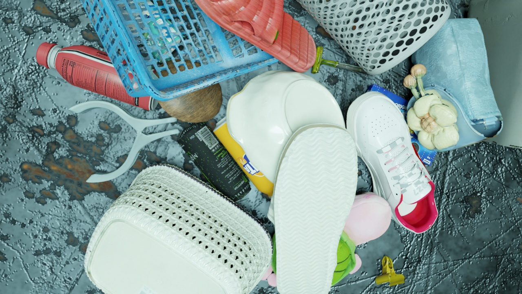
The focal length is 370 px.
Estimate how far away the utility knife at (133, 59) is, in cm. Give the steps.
Edges: (111, 60), (162, 60)
Actual size across the view ≈ 7.4 cm
Size in pixels = 162 - 111 = 51 px
Distance = focal length * actual size / size in pixels = 370 * 7.4 / 51 = 53.7 cm
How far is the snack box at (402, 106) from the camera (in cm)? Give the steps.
Edges: (372, 84), (432, 161)
Actual size across the view ≈ 16.3 cm
Size in pixels = sqrt((432 - 372)^2 + (161 - 84)^2) = 98 px
Distance = focal length * actual size / size in pixels = 370 * 16.3 / 98 = 61.5 cm
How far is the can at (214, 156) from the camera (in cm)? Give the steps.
Edges: (187, 126), (241, 198)
Actual size across the view ≈ 14.0 cm
Size in pixels = sqrt((241 - 187)^2 + (198 - 126)^2) = 90 px
Distance = focal length * actual size / size in pixels = 370 * 14.0 / 90 = 57.6 cm
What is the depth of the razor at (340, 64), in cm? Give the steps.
Edges: (311, 71), (365, 71)
Actual size across the view ≈ 8.7 cm
Size in pixels = 365 - 311 = 54 px
Distance = focal length * actual size / size in pixels = 370 * 8.7 / 54 = 59.6 cm
